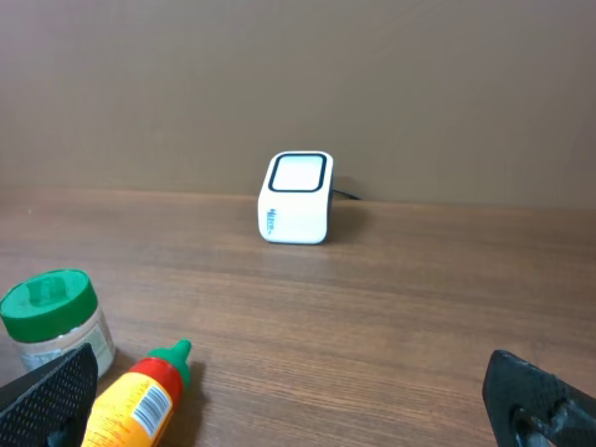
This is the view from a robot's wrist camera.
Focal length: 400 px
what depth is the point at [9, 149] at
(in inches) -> 31.0 in, roughly.
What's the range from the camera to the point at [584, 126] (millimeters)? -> It's about 517 mm away.
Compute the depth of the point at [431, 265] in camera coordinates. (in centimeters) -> Somewhere near 46.4 cm.
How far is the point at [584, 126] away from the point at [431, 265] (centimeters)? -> Best guess: 27.9 cm.
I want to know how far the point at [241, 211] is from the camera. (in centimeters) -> The point at [241, 211] sits about 63.0 cm away.
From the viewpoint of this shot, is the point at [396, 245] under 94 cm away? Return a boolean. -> true
